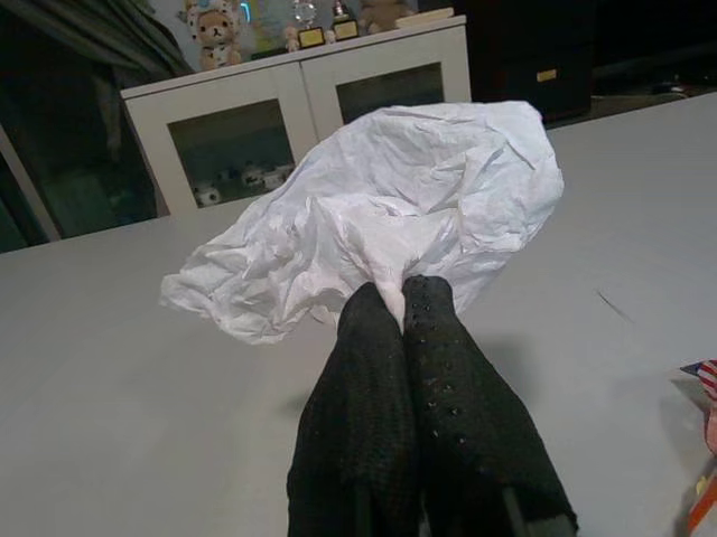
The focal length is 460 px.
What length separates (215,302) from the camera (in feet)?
0.468

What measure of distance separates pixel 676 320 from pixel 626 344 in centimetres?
3.4

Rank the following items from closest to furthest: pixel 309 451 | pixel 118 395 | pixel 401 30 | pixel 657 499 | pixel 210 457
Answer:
pixel 309 451, pixel 657 499, pixel 210 457, pixel 118 395, pixel 401 30

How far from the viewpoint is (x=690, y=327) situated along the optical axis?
233mm

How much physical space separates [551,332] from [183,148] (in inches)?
34.21

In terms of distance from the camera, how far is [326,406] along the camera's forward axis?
6.5 cm

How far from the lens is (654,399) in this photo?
19.9 centimetres

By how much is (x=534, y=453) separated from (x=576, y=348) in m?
0.199

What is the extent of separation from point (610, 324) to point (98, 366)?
1.086ft

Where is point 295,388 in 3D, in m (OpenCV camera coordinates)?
(-0.036, 0.068, 0.254)

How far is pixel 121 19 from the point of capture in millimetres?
1034

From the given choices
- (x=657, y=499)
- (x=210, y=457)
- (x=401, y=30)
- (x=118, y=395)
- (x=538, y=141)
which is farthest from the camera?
(x=401, y=30)

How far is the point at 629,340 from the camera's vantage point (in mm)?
234

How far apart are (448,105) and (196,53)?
1152mm

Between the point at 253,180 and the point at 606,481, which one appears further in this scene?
the point at 253,180

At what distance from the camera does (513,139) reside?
0.394 ft

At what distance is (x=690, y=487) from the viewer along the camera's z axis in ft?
0.533

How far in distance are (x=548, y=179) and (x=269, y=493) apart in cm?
16.9

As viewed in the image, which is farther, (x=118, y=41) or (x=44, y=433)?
(x=118, y=41)

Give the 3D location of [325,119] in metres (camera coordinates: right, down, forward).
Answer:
(-0.072, -0.308, 0.938)

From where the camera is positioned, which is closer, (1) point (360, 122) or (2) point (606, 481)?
(1) point (360, 122)

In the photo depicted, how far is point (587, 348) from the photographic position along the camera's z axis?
0.771 ft

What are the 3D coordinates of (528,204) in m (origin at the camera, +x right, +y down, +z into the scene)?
(0.043, -0.016, 0.116)
